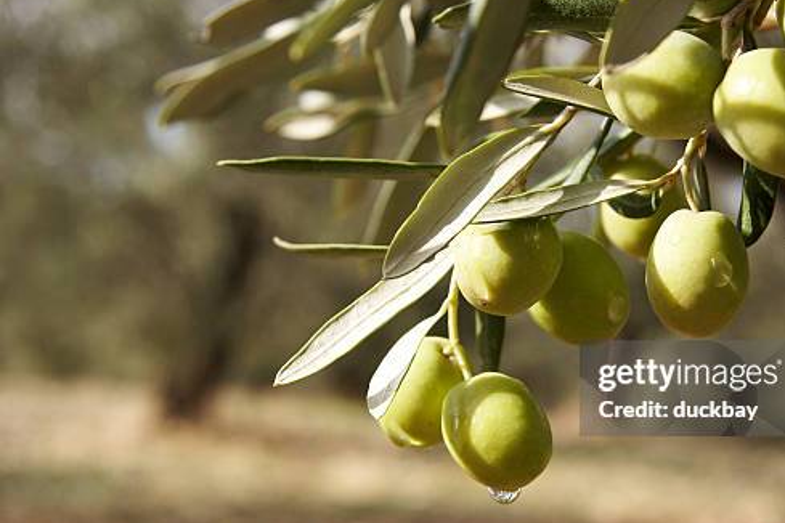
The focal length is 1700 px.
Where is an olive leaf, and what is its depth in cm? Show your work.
Position in the image: (337, 167)
Endpoints: (219, 162), (440, 170)
Apparent span = √((440 - 219)² + (170 - 162)²) = 221 px
Actual span ≈ 4.3 cm
Depth = focal length × actual span / apparent span = 1700 × 4.3 / 221 = 33.1 cm
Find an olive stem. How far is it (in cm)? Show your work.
Position in the image: (456, 329)
Endpoints: (455, 271), (466, 379)
Apparent span = √((466 - 455)² + (379 - 271)²) = 109 px
Actual span ≈ 2.1 cm
Depth = focal length × actual span / apparent span = 1700 × 2.1 / 109 = 32.8 cm
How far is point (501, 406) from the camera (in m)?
0.301
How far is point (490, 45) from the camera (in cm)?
25.3
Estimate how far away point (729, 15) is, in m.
0.291
